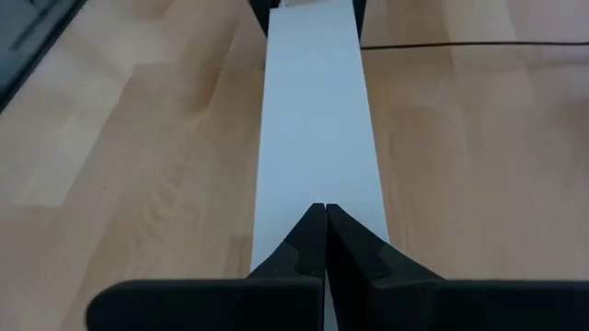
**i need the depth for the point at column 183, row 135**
about 22.2 cm

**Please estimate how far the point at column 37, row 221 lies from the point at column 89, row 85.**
about 13.5 cm

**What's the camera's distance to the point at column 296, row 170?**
about 12.1 cm

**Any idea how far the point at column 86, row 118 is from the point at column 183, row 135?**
about 10.4 cm

